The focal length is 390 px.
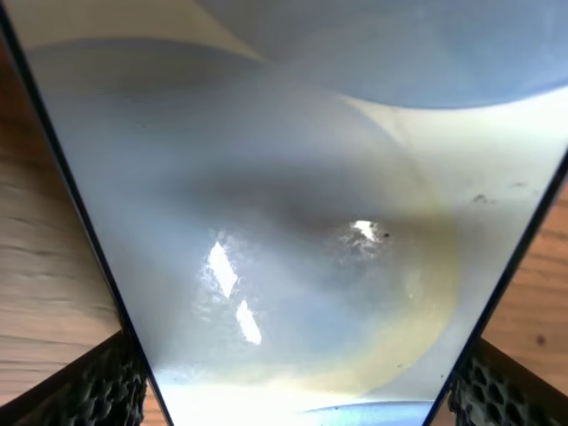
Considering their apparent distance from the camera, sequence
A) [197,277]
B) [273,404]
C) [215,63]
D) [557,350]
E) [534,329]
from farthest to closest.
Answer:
[557,350]
[534,329]
[273,404]
[197,277]
[215,63]

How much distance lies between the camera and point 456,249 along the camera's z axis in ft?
0.211

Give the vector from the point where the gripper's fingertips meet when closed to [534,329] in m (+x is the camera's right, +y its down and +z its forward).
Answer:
(0.100, 0.015, 0.059)

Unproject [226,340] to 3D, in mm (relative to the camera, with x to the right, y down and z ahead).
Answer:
(-12, 26, 79)

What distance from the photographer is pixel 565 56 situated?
0.148ft

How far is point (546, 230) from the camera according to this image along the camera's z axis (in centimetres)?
11.2

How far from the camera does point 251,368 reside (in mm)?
85

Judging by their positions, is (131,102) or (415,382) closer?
(131,102)

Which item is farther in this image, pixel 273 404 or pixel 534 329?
pixel 534 329

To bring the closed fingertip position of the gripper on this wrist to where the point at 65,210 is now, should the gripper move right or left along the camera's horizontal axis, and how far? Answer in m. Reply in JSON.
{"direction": "left", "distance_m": 0.045}

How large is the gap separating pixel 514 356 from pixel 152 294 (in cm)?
16.6

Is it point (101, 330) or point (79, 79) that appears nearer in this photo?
point (79, 79)

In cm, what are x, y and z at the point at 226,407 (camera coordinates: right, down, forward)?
(-1.4, 4.8, 9.5)

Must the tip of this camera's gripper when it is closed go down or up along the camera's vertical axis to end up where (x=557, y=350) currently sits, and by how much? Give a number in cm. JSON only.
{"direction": "down", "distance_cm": 3.2}

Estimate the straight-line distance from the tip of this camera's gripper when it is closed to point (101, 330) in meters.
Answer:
0.049

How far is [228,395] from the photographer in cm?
9.2

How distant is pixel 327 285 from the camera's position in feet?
0.228

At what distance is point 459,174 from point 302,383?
0.195 ft

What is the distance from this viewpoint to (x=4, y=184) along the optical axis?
6.8 cm

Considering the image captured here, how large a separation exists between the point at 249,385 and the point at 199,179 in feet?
0.179

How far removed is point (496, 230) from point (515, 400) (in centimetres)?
3.1

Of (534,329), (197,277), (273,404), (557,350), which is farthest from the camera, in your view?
(557,350)

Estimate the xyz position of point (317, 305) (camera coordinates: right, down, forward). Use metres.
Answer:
(0.006, 0.018, 0.072)

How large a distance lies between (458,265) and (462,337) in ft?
0.071

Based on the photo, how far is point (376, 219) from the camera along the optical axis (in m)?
0.061

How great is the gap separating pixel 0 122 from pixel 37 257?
0.094 feet

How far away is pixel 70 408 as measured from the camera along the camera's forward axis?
0.219ft
